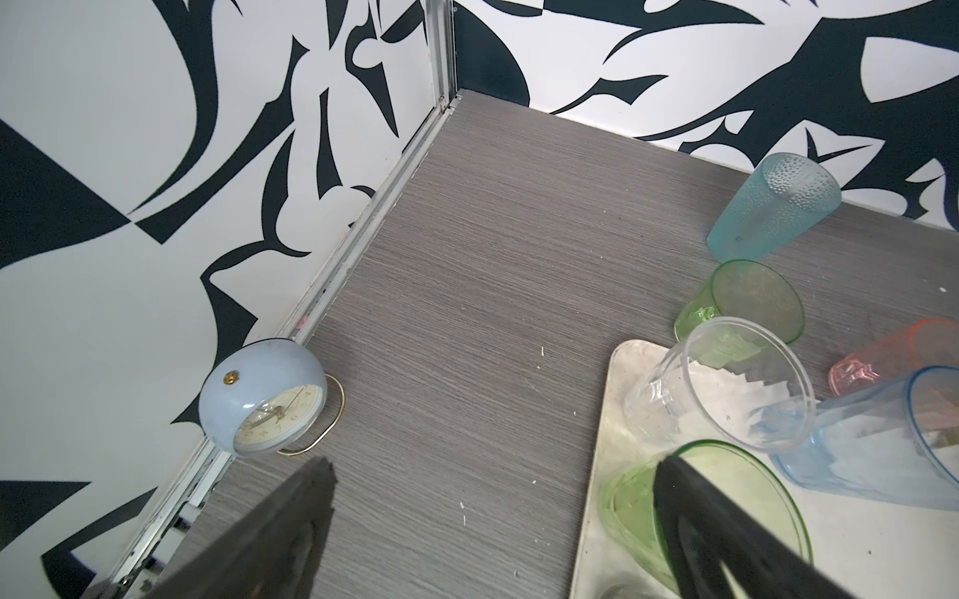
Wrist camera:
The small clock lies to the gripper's left.
